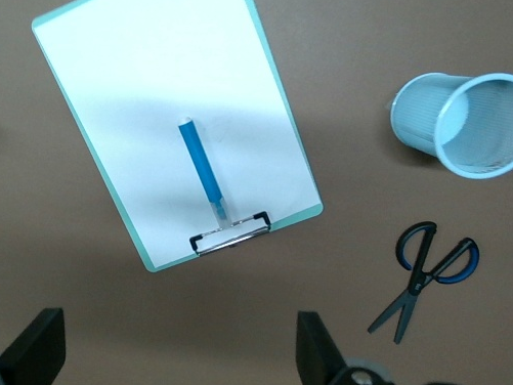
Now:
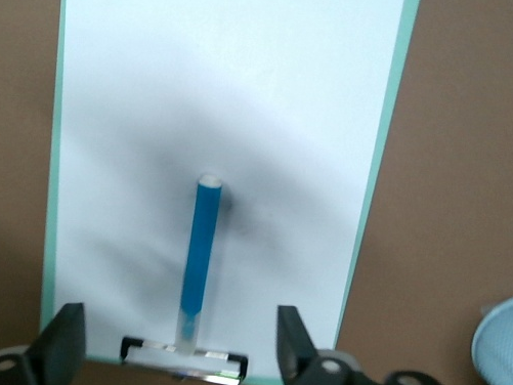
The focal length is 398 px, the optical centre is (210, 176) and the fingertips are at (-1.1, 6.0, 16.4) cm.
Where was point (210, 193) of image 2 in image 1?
[187, 126]
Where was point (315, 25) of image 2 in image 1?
[190, 6]
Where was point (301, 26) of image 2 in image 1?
[183, 12]
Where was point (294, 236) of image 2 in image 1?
[249, 126]
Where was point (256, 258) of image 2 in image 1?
[236, 150]
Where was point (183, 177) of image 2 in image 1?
[169, 127]
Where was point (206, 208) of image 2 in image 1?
[190, 137]
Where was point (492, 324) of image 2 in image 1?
[396, 111]
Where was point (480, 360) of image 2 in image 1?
[402, 136]
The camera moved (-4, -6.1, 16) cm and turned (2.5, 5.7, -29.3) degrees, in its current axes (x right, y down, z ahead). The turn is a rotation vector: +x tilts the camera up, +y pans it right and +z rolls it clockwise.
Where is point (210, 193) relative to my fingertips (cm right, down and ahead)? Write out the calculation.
Match in image 1: (187, 126)
Lens distortion: small
Corrected for the turn = (187, 126) rotated by (-2.5, -5.7, 29.3) degrees = (172, 128)
Parallax in y = 128 - 193 = -65 px
Pixels from centre = 128 - 176 = -48 px
Depth = (focal length * move down - pixels from centre * move ahead) / parallax = (398 * (-6.1) - (-48) * 16) / (-65) = (-2427.8 - (-768)) / (-65) = -1659.8 / (-65) = 25.5 cm
Right of the camera = (x - centre x) * depth / focal length = (210 - 210) * 25.5 / 398 = 0.0 cm
Down from the camera = (y - centre y) * depth / focal length = (193 - 176) * 25.5 / 398 = 1.1 cm
Offset = (right, down, depth) - fingertips = (0.0, 1.1, 25.5) - (-1.1, 6.0, 16.4) = (1.1, -4.9, 9.1) cm
Is that point where the fingertips would close? no
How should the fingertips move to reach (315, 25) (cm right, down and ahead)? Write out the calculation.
Match in image 1: (190, 6)
Lens distortion: small
Corrected for the turn = (190, 6) rotated by (-2.5, -5.7, 29.3) degrees = (233, 28)
Parallax in x = 233 - 315 = -82 px
Pixels from centre = 233 - 210 = 23 px
Depth = (focal length * move right - pixels from centre * move ahead) / parallax = (398 * (-4) - 23 * 16) / (-82) = (-1592 - 368) / (-82) = -1960 / (-82) = 23.9 cm
Right of the camera: about 6.4 cm
Down from the camera: about -9.2 cm
Offset = (right, down, depth) - fingertips = (6.4, -9.2, 23.9) - (-1.1, 6.0, 16.4) = (7.5, -15.2, 7.5) cm
Is that point where the fingertips would close? no
